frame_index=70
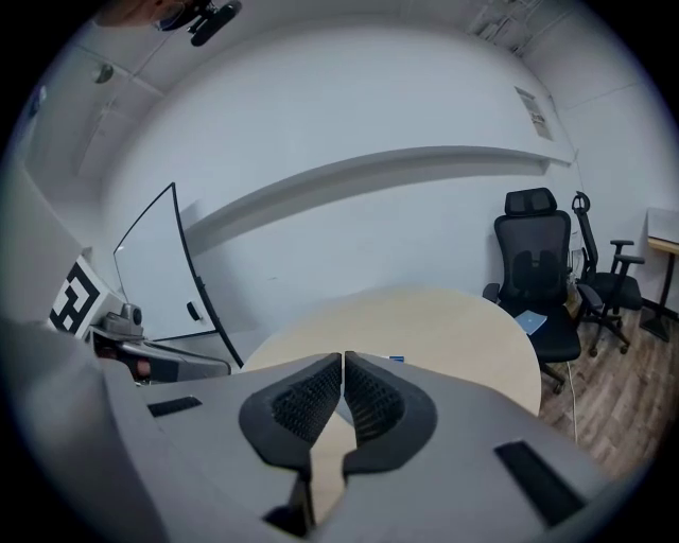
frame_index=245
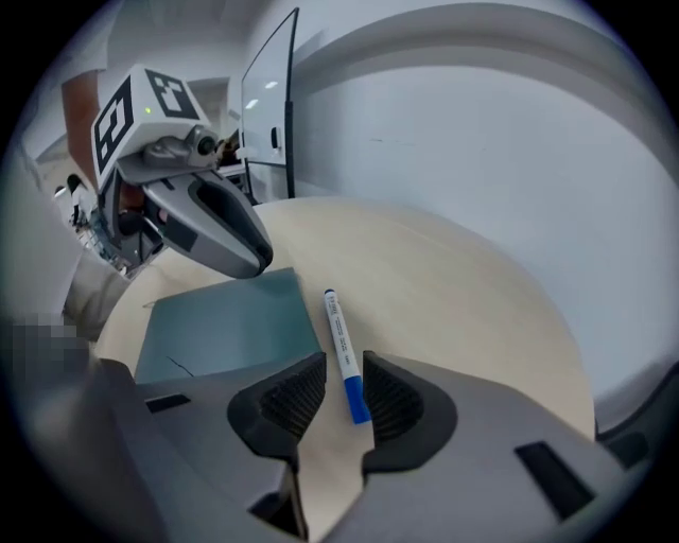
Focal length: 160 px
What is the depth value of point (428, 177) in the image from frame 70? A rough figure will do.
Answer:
37 inches.
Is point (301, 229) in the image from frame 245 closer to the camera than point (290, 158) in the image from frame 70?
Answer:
Yes.
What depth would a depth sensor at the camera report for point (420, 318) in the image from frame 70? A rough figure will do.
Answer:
24 inches.
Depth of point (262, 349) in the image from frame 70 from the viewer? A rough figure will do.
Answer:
28 inches.
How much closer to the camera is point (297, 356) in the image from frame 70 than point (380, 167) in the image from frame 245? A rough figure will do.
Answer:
5 inches.
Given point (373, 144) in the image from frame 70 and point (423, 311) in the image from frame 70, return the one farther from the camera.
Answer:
Point (373, 144) in the image from frame 70.
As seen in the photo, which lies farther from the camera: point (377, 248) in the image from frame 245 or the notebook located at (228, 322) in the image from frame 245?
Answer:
Point (377, 248) in the image from frame 245.
